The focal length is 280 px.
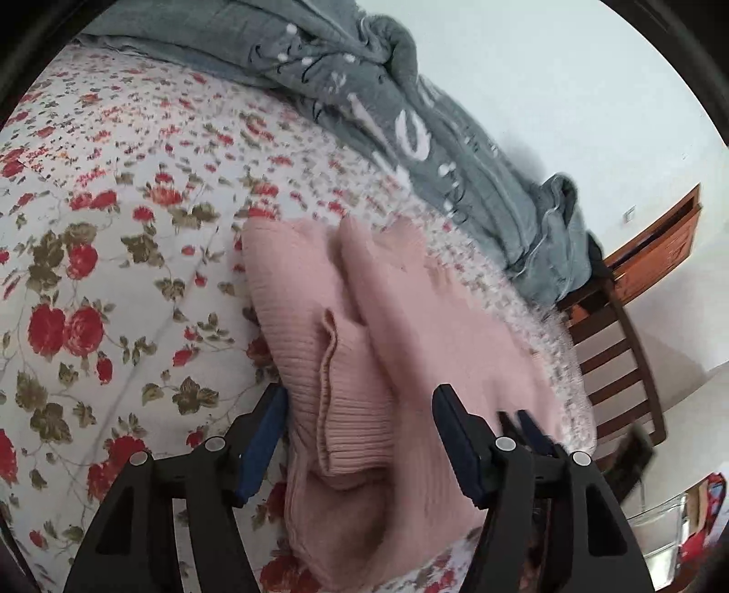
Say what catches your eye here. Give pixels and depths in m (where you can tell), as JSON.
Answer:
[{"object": "wooden chair", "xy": [611, 347]}, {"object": "sweater", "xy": [410, 329]}, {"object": "ribbed cuff", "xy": [333, 392], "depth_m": 0.111}]

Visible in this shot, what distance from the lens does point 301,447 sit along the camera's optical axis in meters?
0.106

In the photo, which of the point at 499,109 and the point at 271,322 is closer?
the point at 271,322

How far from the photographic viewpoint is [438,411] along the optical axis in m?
0.097

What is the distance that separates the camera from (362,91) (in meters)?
0.312

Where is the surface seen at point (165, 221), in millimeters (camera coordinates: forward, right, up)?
(126, -111, 55)

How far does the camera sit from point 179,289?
117 mm

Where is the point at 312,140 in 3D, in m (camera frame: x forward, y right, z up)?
(0.325, -0.064, 0.241)

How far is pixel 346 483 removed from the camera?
10.5 cm

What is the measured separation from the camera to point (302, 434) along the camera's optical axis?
107 millimetres

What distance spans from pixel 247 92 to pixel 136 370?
405mm

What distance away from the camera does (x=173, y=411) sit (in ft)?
0.299

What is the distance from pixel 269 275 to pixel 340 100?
1.177 ft

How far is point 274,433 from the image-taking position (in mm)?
91

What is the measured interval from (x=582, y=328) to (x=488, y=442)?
1011 mm

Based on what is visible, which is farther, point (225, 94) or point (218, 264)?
point (225, 94)

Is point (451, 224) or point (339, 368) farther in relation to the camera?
point (451, 224)

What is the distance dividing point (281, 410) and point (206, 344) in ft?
0.159
